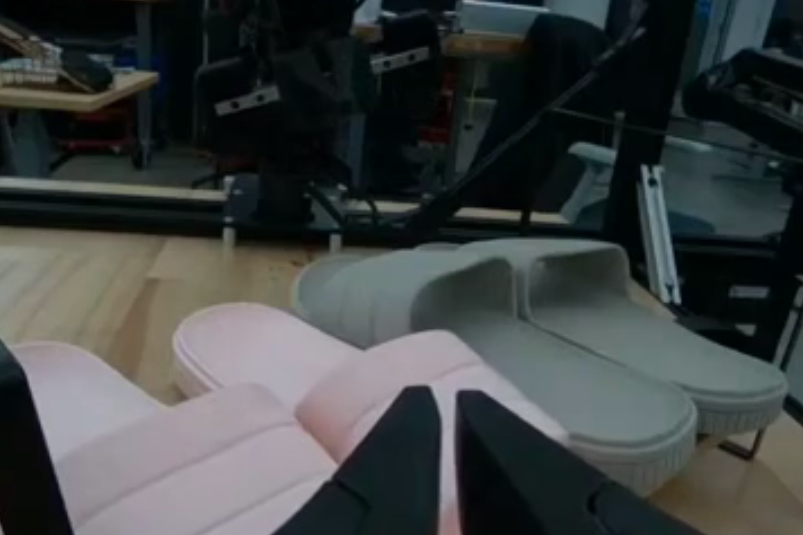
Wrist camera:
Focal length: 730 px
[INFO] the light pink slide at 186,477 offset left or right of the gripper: 7.0 cm left.
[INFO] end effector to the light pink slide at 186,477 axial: 9.6 cm.
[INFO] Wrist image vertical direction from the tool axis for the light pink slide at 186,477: Down.
